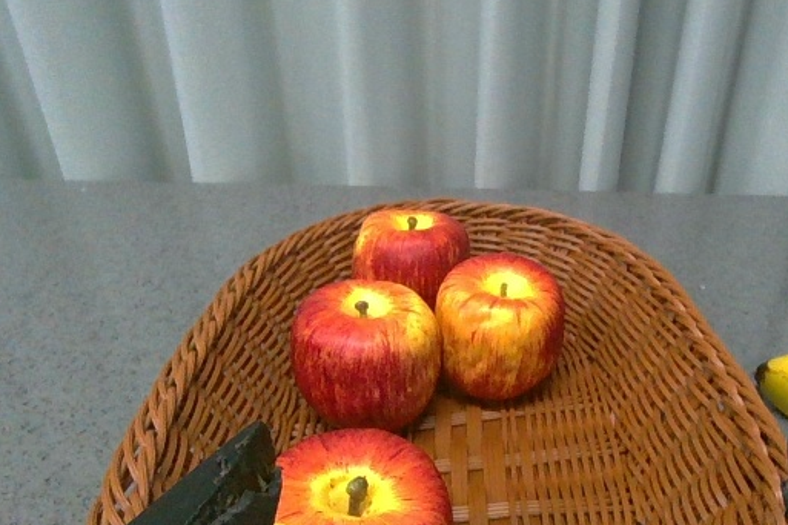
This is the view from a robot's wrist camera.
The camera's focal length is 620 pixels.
hand move to the wicker basket at (x=650, y=430):
7.6 cm to the right, then 12.1 cm down, then 13.4 cm forward.
